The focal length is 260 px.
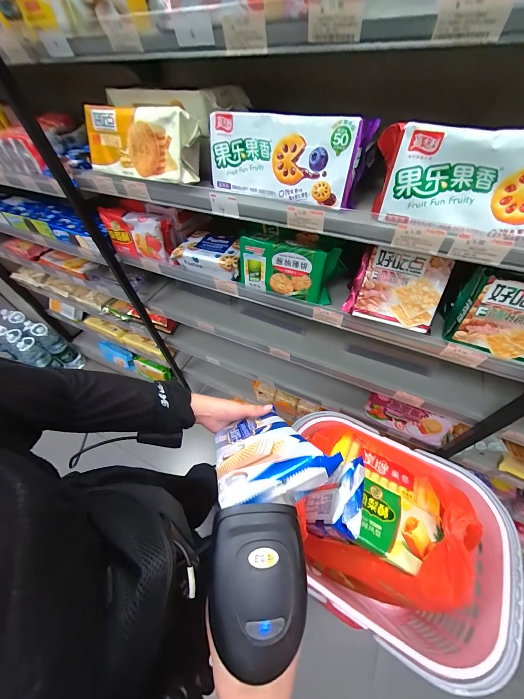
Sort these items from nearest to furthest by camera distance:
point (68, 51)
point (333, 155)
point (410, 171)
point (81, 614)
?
point (81, 614) → point (410, 171) → point (333, 155) → point (68, 51)

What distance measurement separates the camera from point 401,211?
1.085 feet

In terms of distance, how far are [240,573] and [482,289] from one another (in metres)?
0.439

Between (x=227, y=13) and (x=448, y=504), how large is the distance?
2.203 ft

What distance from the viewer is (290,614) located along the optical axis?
171 mm

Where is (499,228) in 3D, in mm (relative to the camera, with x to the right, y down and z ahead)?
(268, -137, 298)

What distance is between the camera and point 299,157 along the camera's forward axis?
0.355 meters

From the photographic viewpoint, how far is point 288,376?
83.9 centimetres

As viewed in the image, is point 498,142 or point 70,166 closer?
point 498,142

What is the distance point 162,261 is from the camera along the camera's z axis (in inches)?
23.52

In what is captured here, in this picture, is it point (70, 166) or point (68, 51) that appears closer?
point (68, 51)

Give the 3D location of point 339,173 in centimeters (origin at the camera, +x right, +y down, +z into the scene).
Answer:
(10.4, -23.5, 35.0)

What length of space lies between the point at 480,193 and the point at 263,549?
15.97 inches

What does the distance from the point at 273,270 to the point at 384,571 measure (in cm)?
53.1

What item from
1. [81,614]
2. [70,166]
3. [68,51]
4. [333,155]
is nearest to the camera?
[81,614]

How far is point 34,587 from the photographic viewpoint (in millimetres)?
241

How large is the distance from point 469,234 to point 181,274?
1.719ft

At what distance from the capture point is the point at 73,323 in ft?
4.094

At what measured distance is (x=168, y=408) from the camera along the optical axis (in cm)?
39.1

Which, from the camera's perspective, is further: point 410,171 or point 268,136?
point 268,136

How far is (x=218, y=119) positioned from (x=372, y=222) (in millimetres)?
261

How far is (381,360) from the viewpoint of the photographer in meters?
0.635

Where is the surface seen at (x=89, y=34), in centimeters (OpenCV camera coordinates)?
(-23.5, -42.8, 35.8)
